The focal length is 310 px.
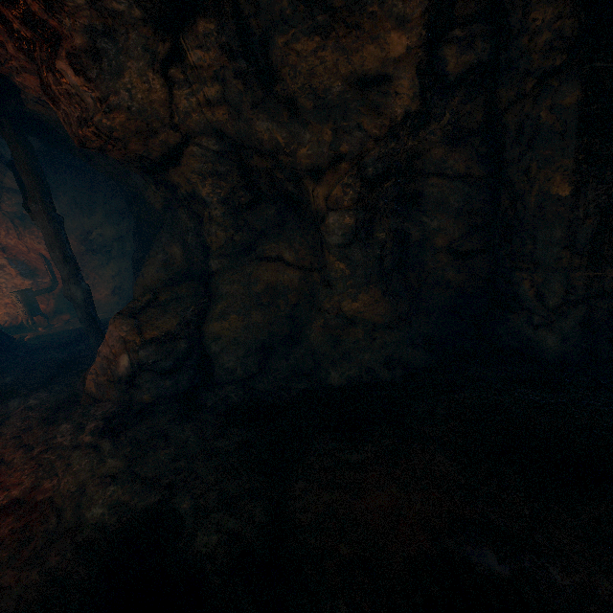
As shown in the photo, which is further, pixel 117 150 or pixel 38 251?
pixel 38 251

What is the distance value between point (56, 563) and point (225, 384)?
2338 millimetres

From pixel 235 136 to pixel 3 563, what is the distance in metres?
4.73

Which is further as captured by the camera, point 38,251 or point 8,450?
point 38,251

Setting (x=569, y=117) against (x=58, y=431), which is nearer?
(x=569, y=117)

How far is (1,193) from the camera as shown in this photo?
9.11m

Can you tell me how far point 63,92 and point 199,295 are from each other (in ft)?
9.12

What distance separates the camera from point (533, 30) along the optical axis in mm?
2963

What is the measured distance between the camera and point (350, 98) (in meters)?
3.55

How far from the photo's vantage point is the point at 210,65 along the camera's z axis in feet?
11.5

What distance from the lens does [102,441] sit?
3520 mm

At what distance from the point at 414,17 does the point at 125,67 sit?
10.1 ft

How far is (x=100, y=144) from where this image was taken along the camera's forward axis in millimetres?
3762

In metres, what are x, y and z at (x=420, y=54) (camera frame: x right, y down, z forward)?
(1.23, -2.74, 3.33)

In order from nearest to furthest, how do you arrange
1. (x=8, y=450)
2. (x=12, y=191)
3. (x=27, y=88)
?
(x=8, y=450)
(x=27, y=88)
(x=12, y=191)

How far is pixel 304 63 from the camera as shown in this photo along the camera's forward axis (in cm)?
348

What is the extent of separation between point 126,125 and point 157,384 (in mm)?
3326

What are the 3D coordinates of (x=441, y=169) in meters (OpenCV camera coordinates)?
(1.80, -1.83, 4.09)

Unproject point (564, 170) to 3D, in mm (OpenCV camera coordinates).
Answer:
(2573, -1360, 3055)

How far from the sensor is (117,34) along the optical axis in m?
3.21

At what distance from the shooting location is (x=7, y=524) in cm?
271

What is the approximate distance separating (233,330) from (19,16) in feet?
12.9

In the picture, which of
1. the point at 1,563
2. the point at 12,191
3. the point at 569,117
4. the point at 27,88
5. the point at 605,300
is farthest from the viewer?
the point at 12,191
